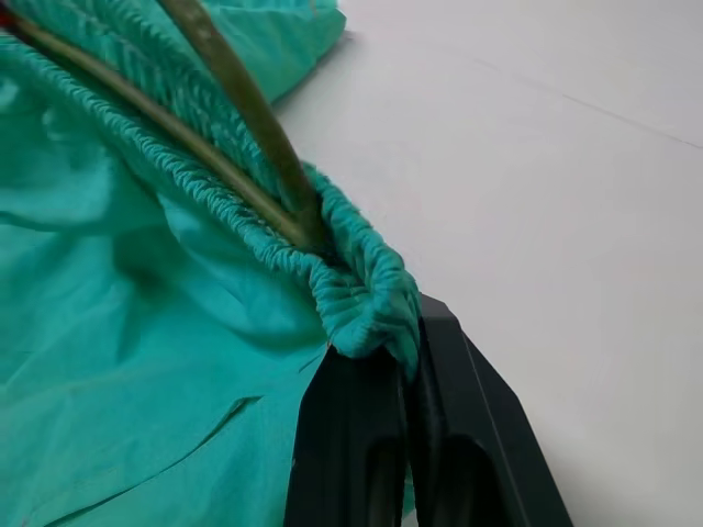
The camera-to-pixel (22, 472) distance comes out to 14.1 centimetres.
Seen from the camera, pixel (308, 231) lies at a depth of 7.8 centimetres.
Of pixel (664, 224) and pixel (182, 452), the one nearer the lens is pixel (182, 452).
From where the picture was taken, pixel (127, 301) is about 17.2 centimetres away.
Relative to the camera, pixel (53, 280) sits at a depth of 18.3 centimetres.
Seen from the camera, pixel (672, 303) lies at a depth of 19.8 centimetres.
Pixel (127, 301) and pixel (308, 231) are 12.5 centimetres apart.
